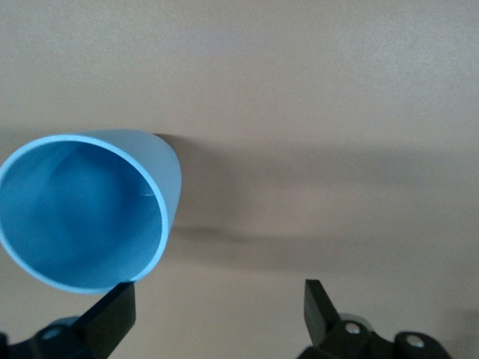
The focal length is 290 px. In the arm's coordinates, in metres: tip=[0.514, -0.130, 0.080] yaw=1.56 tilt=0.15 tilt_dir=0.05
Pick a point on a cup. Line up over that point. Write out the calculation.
Cup: at (88, 198)
Where the gripper would land: (226, 223)
Offset right in the picture ≈ -0.089 m
Offset up in the picture ≈ 0.040 m
Picture right, in the arm's axes = (cos(yaw), sin(yaw)) = (cos(1.56), sin(1.56)) = (0.011, 1.000)
Picture up, in the arm's axes = (-sin(yaw), cos(yaw)) = (-1.000, 0.011)
Move = offset right * picture right + offset up * picture up = -0.089 * (0.011, 1.000) + 0.040 * (-1.000, 0.011) = (-0.041, -0.089) m
Target = tip + move = (0.514, -0.130) + (-0.041, -0.089) = (0.473, -0.219) m
Length of the move = sqrt((-0.041)^2 + (-0.089)^2) = 0.098 m
Lined up before moving (within 0.02 m)? 0.098 >= 0.02, so no
